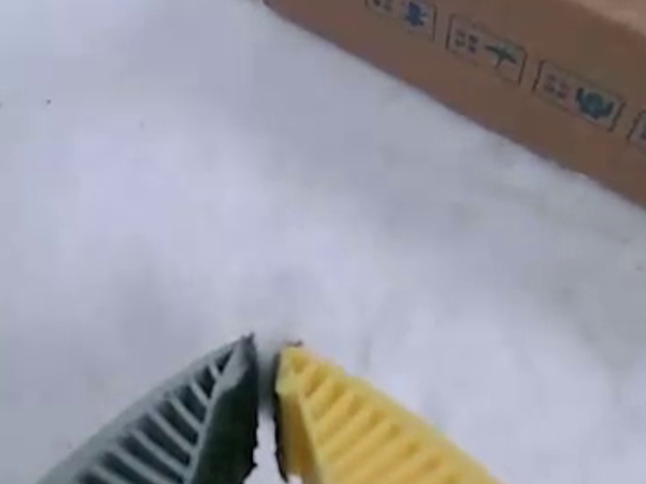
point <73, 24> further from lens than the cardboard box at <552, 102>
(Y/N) Y.
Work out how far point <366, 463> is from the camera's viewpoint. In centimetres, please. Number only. 10.4
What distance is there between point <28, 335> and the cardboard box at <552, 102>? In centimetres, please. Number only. 12.1
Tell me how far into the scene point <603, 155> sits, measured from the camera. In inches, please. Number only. 6.9
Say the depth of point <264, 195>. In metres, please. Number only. 0.190
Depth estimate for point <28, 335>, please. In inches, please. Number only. 7.0
